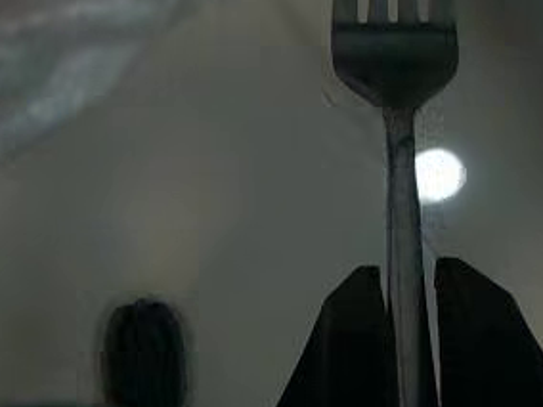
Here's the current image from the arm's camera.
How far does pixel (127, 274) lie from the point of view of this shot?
approx. 67.2 centimetres
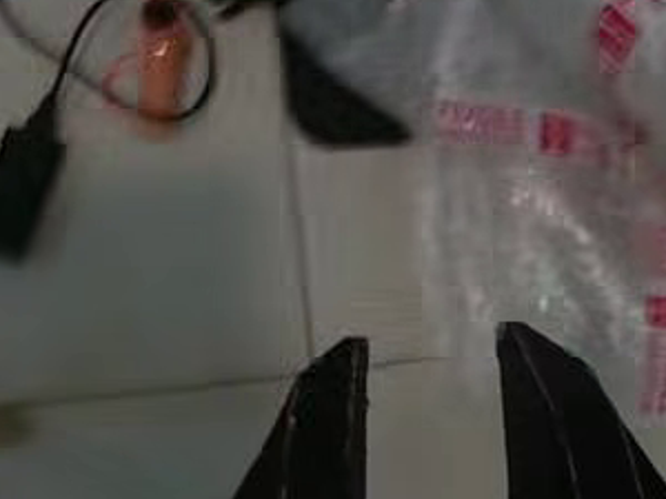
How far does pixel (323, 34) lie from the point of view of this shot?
approx. 78.6 centimetres
